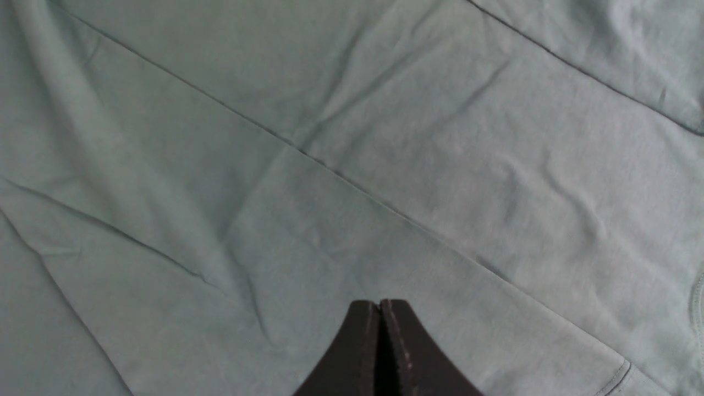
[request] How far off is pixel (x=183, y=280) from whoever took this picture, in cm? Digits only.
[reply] 31.3
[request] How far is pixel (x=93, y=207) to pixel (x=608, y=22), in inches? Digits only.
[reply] 14.2
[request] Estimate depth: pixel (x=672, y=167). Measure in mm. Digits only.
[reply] 322
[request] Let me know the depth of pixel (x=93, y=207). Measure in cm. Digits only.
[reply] 32.0
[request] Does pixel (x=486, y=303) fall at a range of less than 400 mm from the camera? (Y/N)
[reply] Y
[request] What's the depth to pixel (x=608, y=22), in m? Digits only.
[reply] 0.337
